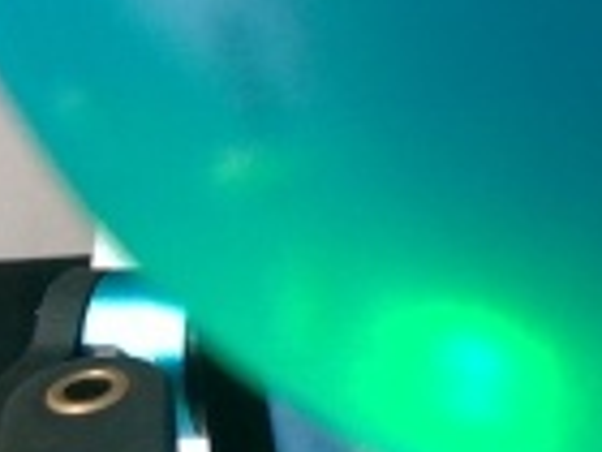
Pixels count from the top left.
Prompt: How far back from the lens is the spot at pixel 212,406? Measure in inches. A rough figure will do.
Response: About 4 inches from the camera.

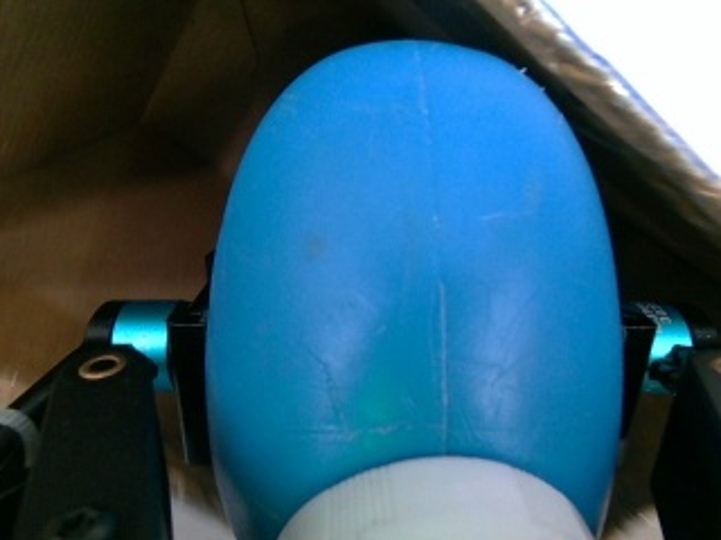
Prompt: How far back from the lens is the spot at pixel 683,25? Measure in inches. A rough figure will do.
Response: About 8 inches from the camera.

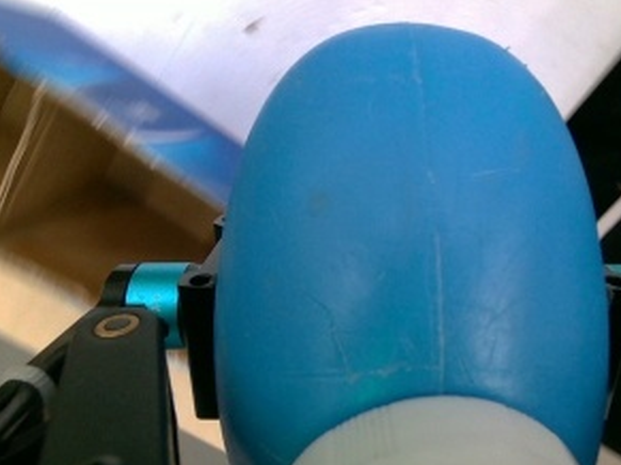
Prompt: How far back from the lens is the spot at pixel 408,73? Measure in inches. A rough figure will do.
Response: About 3 inches from the camera.

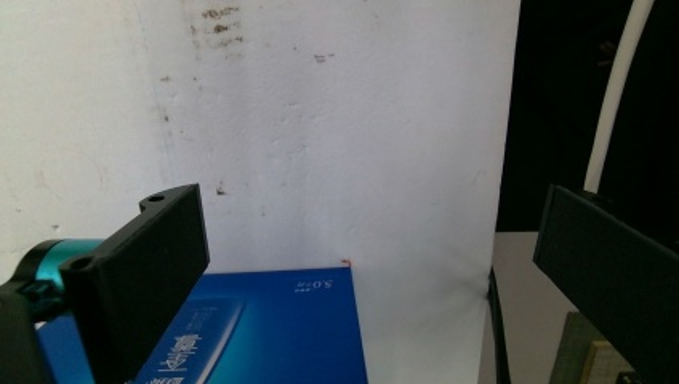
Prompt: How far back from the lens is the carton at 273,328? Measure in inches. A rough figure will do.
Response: About 10 inches from the camera.

